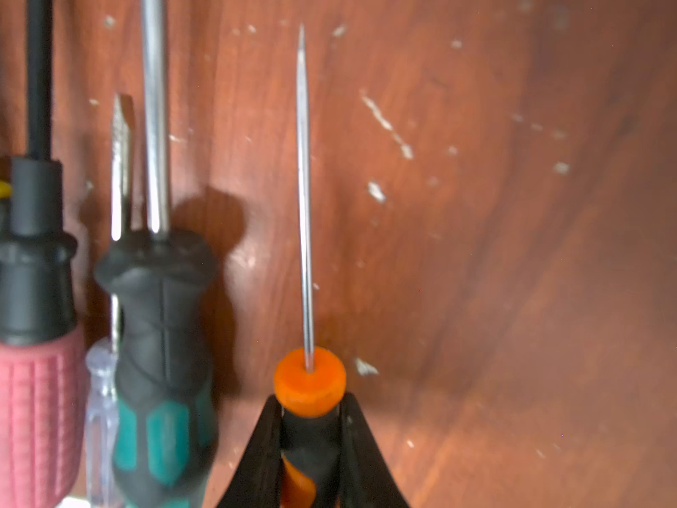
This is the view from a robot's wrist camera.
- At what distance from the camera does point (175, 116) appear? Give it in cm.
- 6.9 cm
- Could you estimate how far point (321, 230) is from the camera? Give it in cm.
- 8.1 cm
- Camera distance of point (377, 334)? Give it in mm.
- 94 mm
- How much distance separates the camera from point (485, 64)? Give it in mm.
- 69 mm
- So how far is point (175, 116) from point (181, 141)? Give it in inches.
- 0.2 in
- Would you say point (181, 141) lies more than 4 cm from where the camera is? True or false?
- true
